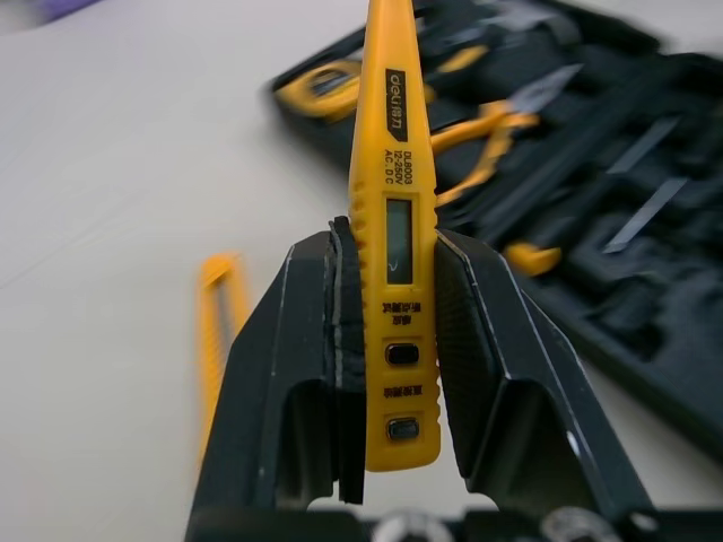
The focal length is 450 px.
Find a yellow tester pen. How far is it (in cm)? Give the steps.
Location: (392, 183)
Edge pixels: (354, 235), (435, 234)
Apparent span = √((435 − 354)² + (235 − 234)²) = 81 px
Physical span ≈ 1.6 cm
Distance from the camera = focal length × physical span / apparent span = 450 × 1.6 / 81 = 8.9 cm
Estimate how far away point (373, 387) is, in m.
0.08
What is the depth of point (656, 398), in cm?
19.1
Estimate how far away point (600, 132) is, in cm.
27.7
